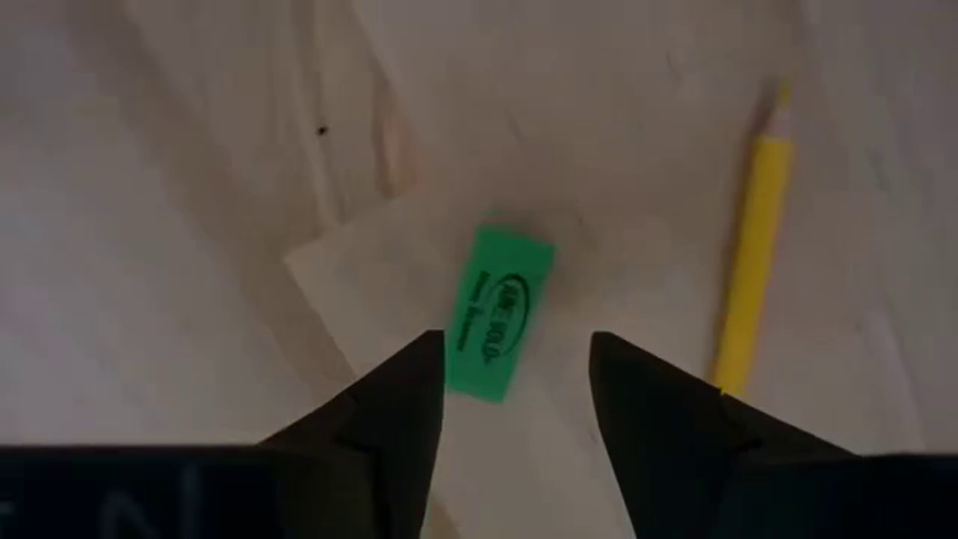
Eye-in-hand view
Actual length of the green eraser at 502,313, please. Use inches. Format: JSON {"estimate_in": 1.9}
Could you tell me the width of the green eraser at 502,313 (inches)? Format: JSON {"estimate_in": 0.8}
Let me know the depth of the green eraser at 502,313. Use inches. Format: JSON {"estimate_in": 4.9}
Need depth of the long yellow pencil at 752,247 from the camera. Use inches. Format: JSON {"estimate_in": 4.8}
